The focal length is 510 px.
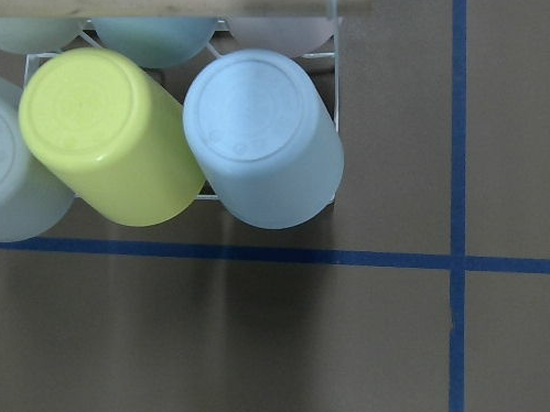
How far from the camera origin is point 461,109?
356 mm

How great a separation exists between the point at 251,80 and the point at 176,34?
3.20 inches

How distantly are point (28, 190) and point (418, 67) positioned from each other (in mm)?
267

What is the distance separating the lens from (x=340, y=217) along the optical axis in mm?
357

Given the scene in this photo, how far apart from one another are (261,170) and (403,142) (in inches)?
7.25

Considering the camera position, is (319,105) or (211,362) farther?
(211,362)

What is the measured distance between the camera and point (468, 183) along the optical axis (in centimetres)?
35.0

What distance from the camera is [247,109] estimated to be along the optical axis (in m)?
0.207

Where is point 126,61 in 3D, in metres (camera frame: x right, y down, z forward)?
(-0.064, -0.062, 0.219)

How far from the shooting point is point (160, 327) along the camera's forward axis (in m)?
0.362

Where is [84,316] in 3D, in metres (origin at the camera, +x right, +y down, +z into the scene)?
(-0.134, 0.078, 0.369)

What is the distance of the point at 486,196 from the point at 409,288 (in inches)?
3.27

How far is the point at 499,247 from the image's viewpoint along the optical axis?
344mm

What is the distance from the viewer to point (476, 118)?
1.161ft

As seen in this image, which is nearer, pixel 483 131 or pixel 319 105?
pixel 319 105

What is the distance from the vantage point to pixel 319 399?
346 millimetres

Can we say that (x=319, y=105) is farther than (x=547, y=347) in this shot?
No

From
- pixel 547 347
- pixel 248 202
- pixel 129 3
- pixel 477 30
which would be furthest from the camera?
pixel 477 30

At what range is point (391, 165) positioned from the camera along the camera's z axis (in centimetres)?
35.7

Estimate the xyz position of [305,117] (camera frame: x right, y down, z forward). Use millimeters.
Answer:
(12, -36, 204)

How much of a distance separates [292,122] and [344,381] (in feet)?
0.695

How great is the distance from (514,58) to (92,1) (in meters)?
0.289

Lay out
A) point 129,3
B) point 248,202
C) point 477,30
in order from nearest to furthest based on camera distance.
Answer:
point 129,3
point 248,202
point 477,30
